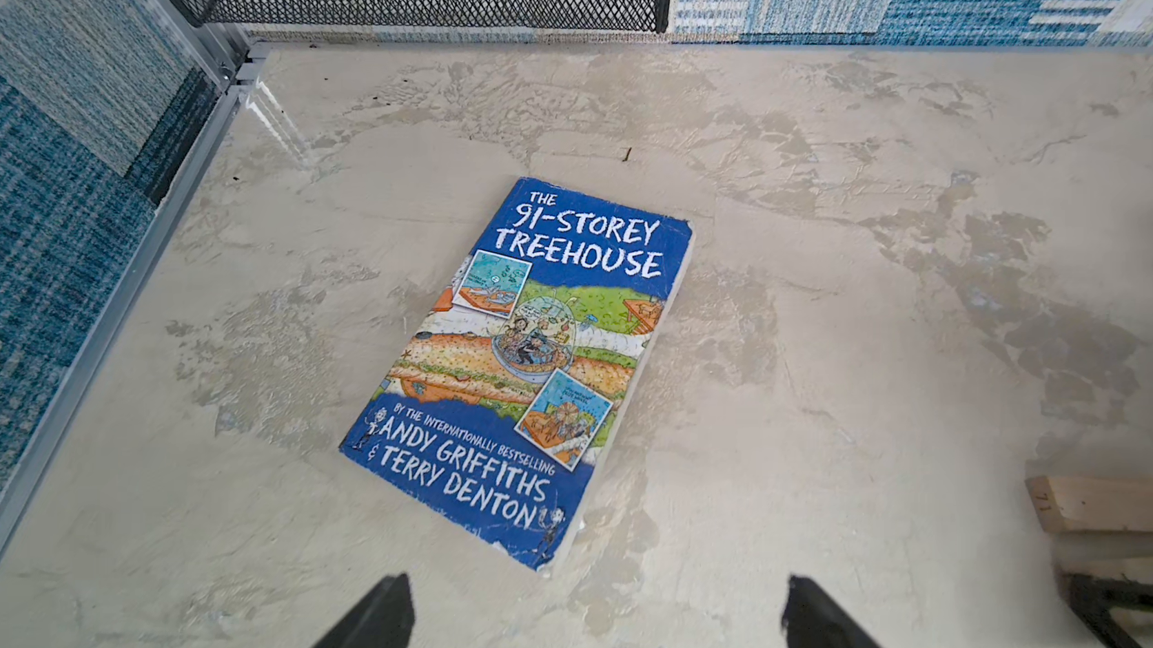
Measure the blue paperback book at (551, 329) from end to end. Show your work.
True size: about 19.5 cm
Opposite edges: (440, 514), (626, 206)
Size in the image = sqrt((626 - 440)^2 + (514 - 206)^2) = 360 px
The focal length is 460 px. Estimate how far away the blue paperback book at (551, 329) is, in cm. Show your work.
Depth = focal length * true size / size in the image = 460 * 19.5 / 360 = 24.9 cm
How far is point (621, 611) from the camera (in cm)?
23.0
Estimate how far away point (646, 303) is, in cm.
26.8
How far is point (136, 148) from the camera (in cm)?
39.2
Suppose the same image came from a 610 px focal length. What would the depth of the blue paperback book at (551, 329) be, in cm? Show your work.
Depth = focal length * true size / size in the image = 610 * 19.5 / 360 = 33.0 cm
